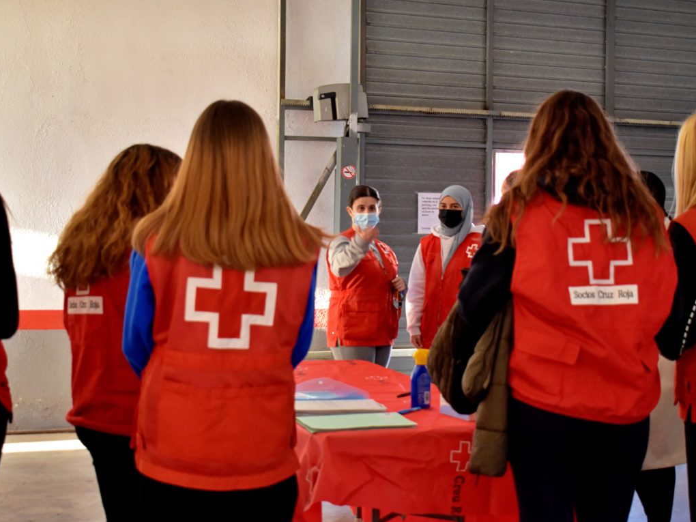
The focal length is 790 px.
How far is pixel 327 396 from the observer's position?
270 centimetres

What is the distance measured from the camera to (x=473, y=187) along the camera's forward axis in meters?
6.67

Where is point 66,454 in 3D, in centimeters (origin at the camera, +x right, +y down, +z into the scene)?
(-186, 128, 525)

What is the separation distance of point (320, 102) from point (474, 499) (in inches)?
164

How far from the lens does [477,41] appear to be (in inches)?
261

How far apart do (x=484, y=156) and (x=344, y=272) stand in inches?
112

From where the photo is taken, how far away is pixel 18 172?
583cm

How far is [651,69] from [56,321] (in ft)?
17.9

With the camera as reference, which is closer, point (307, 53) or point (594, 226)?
point (594, 226)

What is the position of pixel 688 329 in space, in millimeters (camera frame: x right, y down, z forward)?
(891, 179, 2047)

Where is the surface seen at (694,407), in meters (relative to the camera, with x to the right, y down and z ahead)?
(0.93, 0.39, 2.09)

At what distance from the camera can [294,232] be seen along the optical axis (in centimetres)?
165

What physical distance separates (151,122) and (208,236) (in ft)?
15.4

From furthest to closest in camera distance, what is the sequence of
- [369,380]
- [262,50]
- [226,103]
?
1. [262,50]
2. [369,380]
3. [226,103]

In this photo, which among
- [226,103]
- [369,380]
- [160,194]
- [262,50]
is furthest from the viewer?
[262,50]

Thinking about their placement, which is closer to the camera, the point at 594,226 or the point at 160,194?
the point at 594,226

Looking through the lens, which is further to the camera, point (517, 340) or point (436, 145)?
point (436, 145)

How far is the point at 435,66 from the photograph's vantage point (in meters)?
6.56

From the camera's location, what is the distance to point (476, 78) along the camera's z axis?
6670 mm

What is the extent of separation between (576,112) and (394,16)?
4880 millimetres

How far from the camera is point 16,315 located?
69.0 inches

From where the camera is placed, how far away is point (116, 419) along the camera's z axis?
2091 mm

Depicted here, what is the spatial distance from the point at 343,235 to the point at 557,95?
252 cm
